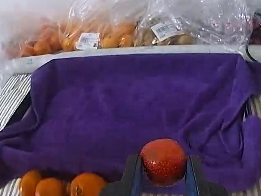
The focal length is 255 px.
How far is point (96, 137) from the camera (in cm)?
32.2
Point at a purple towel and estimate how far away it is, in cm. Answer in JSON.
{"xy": [126, 106], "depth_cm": 35.4}
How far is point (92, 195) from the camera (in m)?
0.231
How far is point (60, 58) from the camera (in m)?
0.426
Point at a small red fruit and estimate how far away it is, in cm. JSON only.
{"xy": [163, 162], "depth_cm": 11.6}
